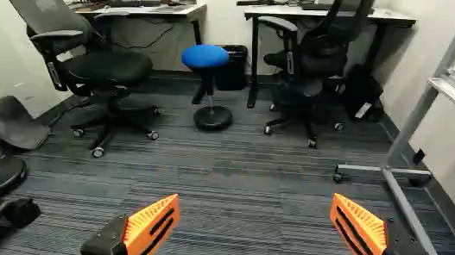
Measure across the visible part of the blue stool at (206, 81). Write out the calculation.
Real size ≈ 60.1 cm
Edges: (204, 45), (209, 129)
Apparent size = sqrt((209 - 204)^2 + (129 - 45)^2) = 84 px
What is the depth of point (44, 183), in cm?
127.0
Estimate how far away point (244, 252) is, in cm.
97.7
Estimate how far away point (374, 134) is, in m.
1.693
